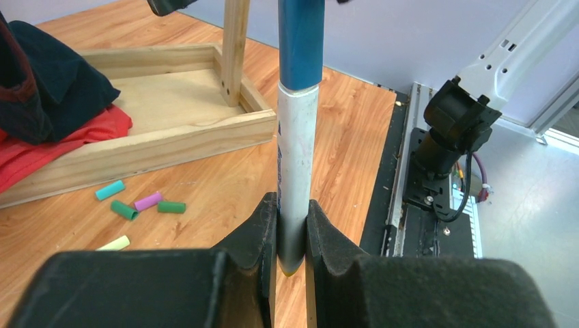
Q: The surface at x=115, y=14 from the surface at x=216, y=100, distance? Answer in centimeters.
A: 39 centimeters
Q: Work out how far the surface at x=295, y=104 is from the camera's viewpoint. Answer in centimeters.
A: 8 centimeters
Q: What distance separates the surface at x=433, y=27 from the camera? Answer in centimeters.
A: 63 centimeters
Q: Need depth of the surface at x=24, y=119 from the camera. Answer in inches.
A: 10 inches
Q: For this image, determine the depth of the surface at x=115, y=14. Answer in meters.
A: 0.66 meters
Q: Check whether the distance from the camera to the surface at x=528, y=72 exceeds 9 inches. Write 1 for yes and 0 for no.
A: 1
